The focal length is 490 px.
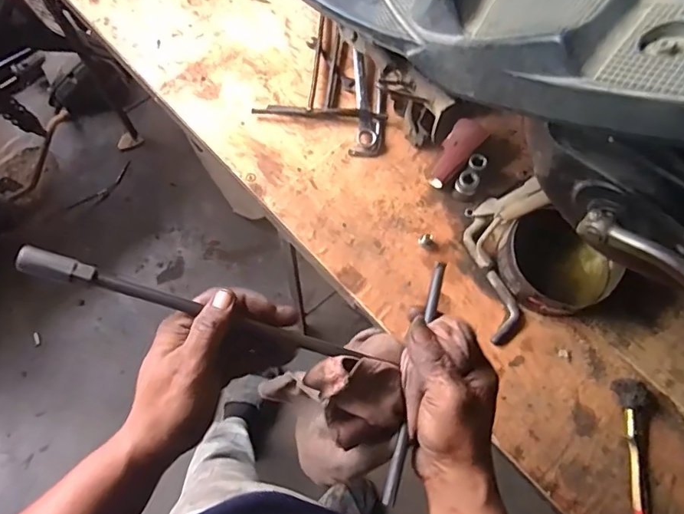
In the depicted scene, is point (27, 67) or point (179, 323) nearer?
point (179, 323)

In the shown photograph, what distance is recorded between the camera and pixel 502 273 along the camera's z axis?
0.648 meters

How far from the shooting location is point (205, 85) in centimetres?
77.0

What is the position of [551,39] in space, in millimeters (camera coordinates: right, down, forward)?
(117, -122, 278)

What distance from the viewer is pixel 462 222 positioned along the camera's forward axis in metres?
0.699

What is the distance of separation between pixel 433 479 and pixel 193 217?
1232 mm

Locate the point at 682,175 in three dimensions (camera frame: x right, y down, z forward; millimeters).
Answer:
(237, -57, 345)

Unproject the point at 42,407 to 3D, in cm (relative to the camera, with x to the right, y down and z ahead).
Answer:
(-78.9, 39.7, 126.6)

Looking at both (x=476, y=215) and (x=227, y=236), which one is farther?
(x=227, y=236)

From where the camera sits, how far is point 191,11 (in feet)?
2.690

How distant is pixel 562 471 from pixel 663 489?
0.112 meters

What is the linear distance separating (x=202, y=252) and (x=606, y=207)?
121.1 cm

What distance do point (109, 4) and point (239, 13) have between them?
0.223 m

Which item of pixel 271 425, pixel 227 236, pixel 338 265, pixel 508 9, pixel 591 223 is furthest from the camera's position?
pixel 227 236

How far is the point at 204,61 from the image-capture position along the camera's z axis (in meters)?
0.784

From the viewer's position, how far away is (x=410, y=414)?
37.5 centimetres

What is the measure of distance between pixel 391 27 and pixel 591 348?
0.468 m

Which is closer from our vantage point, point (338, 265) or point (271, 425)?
point (338, 265)

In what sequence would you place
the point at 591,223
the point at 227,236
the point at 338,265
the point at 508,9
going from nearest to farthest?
the point at 508,9, the point at 591,223, the point at 338,265, the point at 227,236

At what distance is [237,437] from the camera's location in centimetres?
106.4

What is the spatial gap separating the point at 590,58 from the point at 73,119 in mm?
1658

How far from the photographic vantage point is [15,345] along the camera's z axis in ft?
4.274

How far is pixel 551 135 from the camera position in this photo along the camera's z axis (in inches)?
15.13
